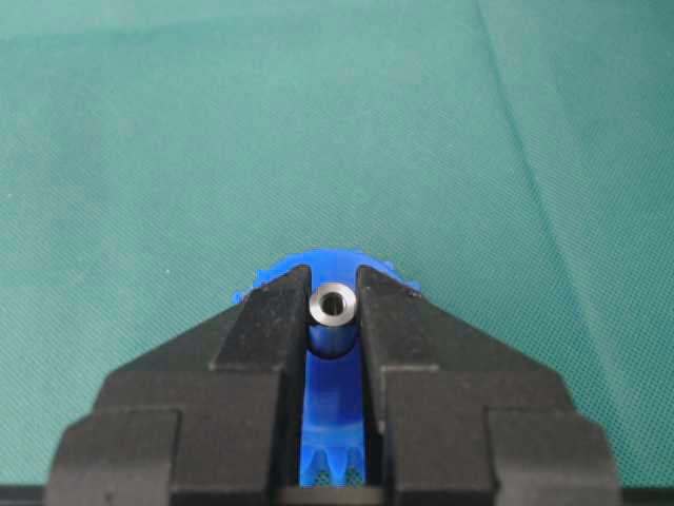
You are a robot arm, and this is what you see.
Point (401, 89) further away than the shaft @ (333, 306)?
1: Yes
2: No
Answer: 1: Yes
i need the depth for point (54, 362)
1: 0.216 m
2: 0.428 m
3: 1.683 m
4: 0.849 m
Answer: 1: 0.216 m
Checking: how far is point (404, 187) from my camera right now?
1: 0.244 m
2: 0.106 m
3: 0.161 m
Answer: 1: 0.244 m
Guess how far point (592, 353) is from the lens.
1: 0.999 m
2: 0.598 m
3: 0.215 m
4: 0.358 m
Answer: 3: 0.215 m
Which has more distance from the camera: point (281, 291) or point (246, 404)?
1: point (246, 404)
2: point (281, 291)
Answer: 2: point (281, 291)
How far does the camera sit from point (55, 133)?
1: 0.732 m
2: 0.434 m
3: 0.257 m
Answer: 3: 0.257 m
